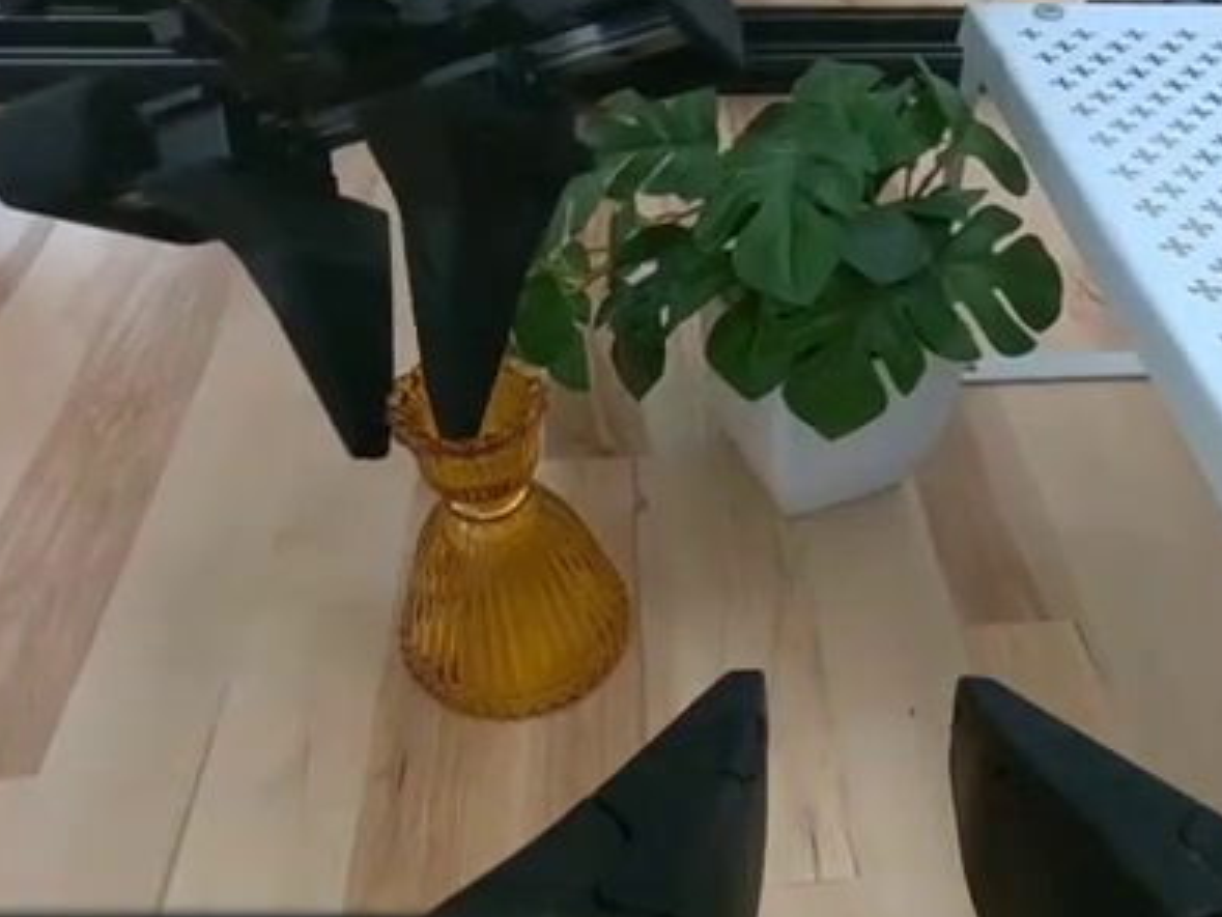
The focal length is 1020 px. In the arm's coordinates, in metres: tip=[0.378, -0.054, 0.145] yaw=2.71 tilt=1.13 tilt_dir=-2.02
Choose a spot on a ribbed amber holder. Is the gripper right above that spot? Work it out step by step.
Ribbed amber holder: pixel (511, 620)
Going straight down, the gripper lands: below the picture
Gap right in the picture ≈ -0.076 m
Gap up in the picture ≈ 0.118 m
Picture right, in the arm's axes = (cos(yaw), sin(yaw)) = (cos(2.71), sin(2.71)) = (-0.908, 0.418)
Picture up, in the arm's axes = (-sin(yaw), cos(yaw)) = (-0.418, -0.908)
Move = gap right × picture right + gap up × picture up = -0.076 × (-0.908, 0.418) + 0.118 × (-0.418, -0.908) = (0.020, -0.139) m
Goal = tip + move = (0.378, -0.054) + (0.020, -0.139) = (0.398, -0.193) m
Length of the move = √(0.020² + (-0.139)²) = 0.140 m
Lined up (within 0.02 m)? 0.140 ≥ 0.02, so no
